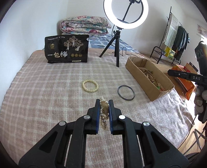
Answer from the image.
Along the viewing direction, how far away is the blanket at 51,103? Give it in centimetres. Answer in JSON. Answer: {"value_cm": 20.2}
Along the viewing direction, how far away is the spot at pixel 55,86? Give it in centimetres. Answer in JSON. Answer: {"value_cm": 25.4}
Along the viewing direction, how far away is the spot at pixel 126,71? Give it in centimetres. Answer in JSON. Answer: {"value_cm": 40.7}
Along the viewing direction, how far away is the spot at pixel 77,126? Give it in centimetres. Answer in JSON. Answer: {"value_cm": 6.1}
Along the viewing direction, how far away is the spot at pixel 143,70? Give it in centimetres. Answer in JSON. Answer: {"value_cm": 42.0}
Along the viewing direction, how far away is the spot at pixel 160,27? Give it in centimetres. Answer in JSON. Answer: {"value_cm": 141.5}
